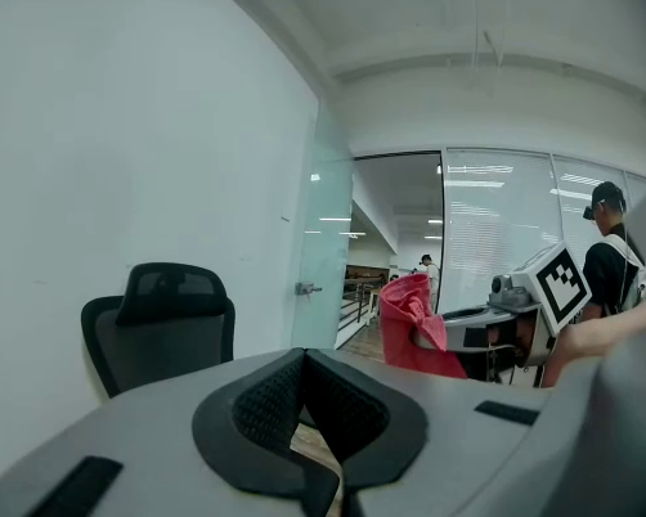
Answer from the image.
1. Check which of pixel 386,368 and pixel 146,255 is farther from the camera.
pixel 146,255
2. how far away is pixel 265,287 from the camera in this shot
~104cm
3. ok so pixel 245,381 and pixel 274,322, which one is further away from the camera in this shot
pixel 274,322
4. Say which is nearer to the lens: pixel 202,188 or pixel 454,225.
pixel 202,188
